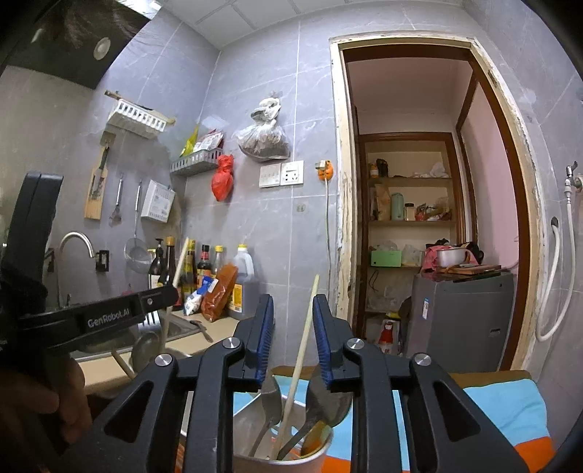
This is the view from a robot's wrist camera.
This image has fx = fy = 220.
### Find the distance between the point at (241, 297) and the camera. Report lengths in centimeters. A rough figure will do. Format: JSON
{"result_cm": 69}

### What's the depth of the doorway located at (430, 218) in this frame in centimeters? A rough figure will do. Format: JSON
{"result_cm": 165}

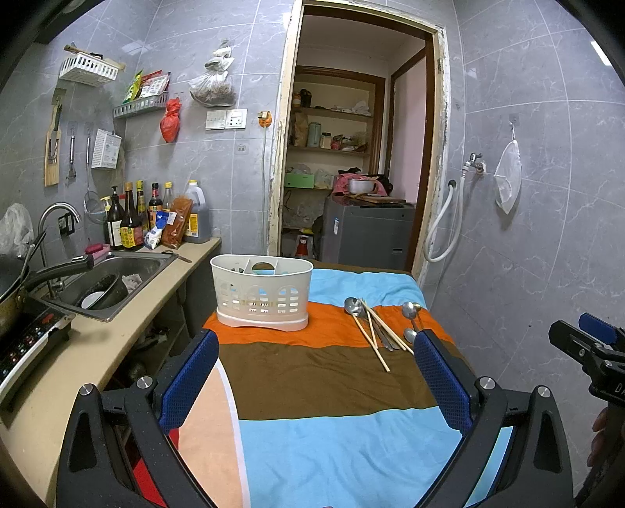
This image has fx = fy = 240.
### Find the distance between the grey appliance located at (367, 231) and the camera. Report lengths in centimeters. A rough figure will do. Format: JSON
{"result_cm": 140}

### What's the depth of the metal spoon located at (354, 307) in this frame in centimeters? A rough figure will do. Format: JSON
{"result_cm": 54}

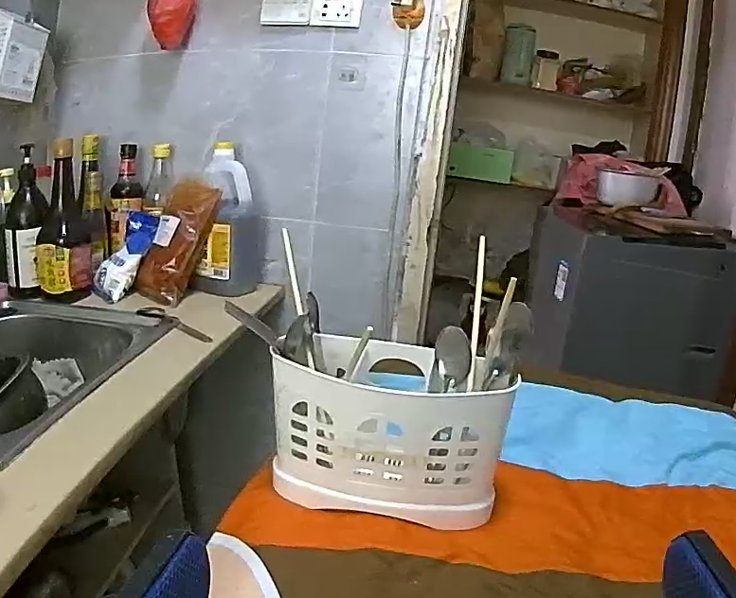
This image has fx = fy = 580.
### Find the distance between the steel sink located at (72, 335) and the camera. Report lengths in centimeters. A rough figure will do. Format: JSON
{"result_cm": 84}

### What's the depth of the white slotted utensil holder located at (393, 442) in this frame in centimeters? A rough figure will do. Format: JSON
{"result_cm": 42}

